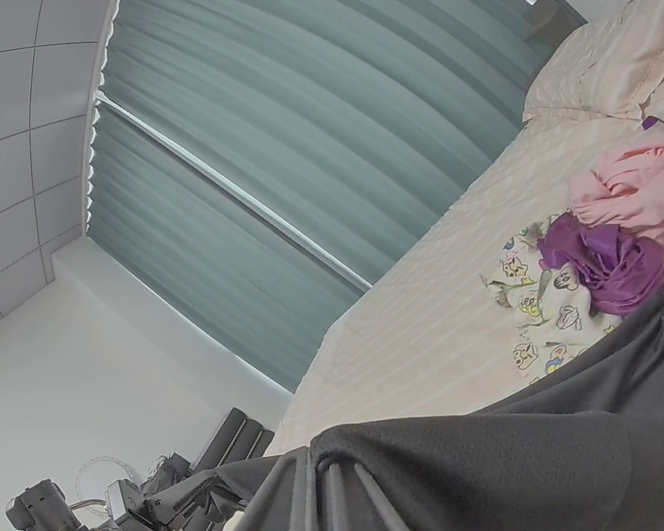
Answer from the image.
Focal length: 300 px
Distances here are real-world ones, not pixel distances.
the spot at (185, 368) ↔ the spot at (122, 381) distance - 0.6m
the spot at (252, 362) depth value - 2.9m
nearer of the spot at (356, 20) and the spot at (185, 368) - the spot at (356, 20)
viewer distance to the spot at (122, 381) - 2.3m
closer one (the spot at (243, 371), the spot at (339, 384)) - the spot at (339, 384)
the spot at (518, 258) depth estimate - 0.5m
